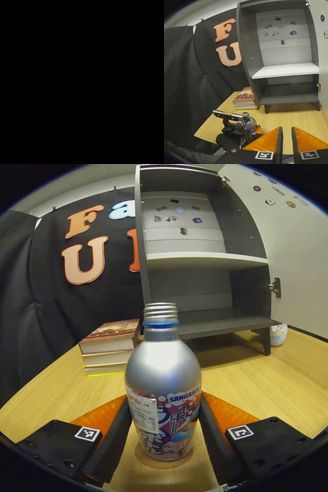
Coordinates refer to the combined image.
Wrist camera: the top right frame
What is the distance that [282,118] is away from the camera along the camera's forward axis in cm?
55.0

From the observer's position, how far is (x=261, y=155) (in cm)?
6.0

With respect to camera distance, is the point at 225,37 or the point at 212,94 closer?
the point at 225,37

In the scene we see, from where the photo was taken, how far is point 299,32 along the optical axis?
0.615m

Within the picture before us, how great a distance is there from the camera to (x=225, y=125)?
301 mm

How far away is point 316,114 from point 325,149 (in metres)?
0.576

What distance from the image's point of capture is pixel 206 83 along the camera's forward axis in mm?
1211

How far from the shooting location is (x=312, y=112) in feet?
1.629

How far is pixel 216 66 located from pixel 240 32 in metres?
0.754

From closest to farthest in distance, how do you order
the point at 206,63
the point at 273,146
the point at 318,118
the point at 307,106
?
the point at 273,146, the point at 318,118, the point at 307,106, the point at 206,63

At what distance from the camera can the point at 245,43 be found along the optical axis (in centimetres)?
51.8

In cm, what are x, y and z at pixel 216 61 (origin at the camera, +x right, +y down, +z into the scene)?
(-38.1, -26.9, 111.0)

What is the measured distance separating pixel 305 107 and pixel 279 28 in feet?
2.416

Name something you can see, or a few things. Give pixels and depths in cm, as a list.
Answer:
- grey two-shelf cabinet (285,75): 51.2 cm

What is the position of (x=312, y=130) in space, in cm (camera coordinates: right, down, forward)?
(32.2, 28.9, 37.2)

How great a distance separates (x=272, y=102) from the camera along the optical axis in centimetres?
60.4

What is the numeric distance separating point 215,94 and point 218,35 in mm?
844

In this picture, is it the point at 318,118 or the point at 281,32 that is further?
the point at 281,32
